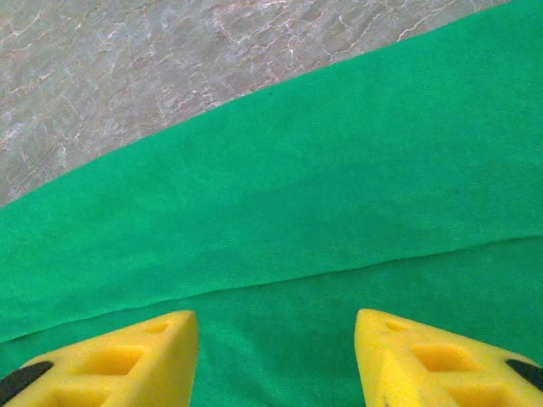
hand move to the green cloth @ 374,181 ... right by 0.038 m / up by 0.023 m / forward by 0.049 m
